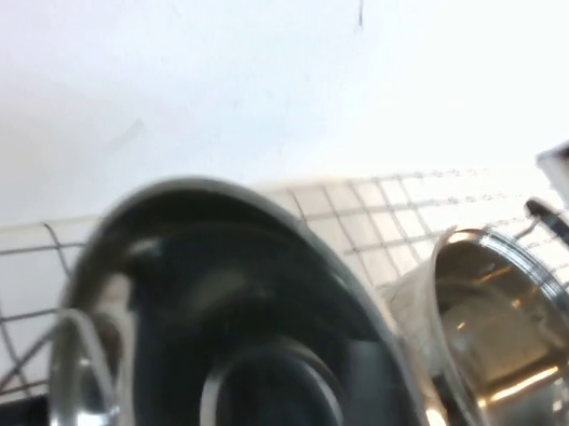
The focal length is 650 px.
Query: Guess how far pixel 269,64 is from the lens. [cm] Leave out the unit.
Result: 38.7
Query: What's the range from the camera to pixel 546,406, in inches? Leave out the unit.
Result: 20.3
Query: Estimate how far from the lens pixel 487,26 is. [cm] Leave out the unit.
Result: 48.7
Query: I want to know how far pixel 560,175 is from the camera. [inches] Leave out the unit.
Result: 43.0
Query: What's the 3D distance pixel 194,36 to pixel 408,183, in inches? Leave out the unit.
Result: 20.2
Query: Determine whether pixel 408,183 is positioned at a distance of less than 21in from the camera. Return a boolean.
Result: false
